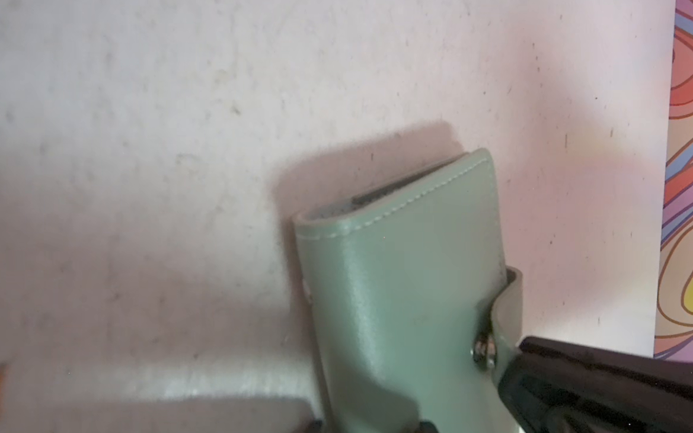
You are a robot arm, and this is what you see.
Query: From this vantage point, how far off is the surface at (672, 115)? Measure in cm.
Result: The depth is 56.7 centimeters.
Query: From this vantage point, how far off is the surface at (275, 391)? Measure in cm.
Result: Depth: 8.9 centimeters.
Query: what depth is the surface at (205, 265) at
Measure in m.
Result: Roughly 0.077 meters.
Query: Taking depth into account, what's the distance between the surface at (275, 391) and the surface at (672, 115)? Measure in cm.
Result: About 71.7 centimeters, straight-line.
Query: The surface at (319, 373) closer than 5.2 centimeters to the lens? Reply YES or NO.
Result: NO
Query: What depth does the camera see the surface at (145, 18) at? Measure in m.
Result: It's 0.068 meters away.
